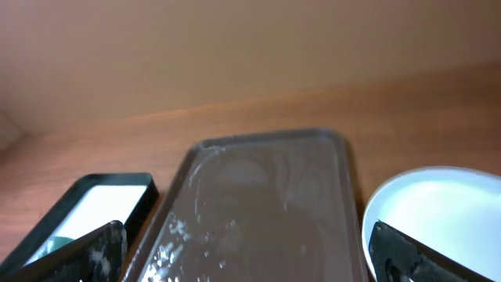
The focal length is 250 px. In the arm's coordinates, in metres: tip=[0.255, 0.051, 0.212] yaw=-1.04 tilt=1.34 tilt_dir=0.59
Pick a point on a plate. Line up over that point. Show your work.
Plate: pixel (438, 211)
Where the gripper would land: below the picture
Error right in the picture: about 0.173 m
Error up in the picture: about 0.129 m
Picture right, in the arm's axes = (cos(yaw), sin(yaw)) = (cos(-1.04), sin(-1.04)) = (0.506, -0.862)
Picture up, in the arm's axes = (-sin(yaw), cos(yaw)) = (0.862, 0.506)
Move = error right * picture right + error up * picture up = 0.173 * (0.506, -0.862) + 0.129 * (0.862, 0.506) = (0.199, -0.084) m
Goal = tip + move = (0.255, 0.051) + (0.199, -0.084) = (0.454, -0.033) m
Length of the move = sqrt(0.199^2 + (-0.084)^2) = 0.216 m
Lined up before the move (within 0.02 m)? 0.216 >= 0.02, so no
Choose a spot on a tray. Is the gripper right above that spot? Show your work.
Tray: pixel (266, 195)
Where the gripper would land: below the picture
Error right in the picture: about -0.032 m
Error up in the picture: about 0.202 m
Picture right, in the arm's axes = (cos(yaw), sin(yaw)) = (cos(-1.04), sin(-1.04)) = (0.506, -0.862)
Picture up, in the arm's axes = (-sin(yaw), cos(yaw)) = (0.862, 0.506)
Move = error right * picture right + error up * picture up = -0.032 * (0.506, -0.862) + 0.202 * (0.862, 0.506) = (0.158, 0.130) m
Goal = tip + move = (0.255, 0.051) + (0.158, 0.130) = (0.413, 0.181) m
Length of the move = sqrt(0.158^2 + 0.130^2) = 0.205 m
Lined up (within 0.02 m)? 0.205 >= 0.02, so no
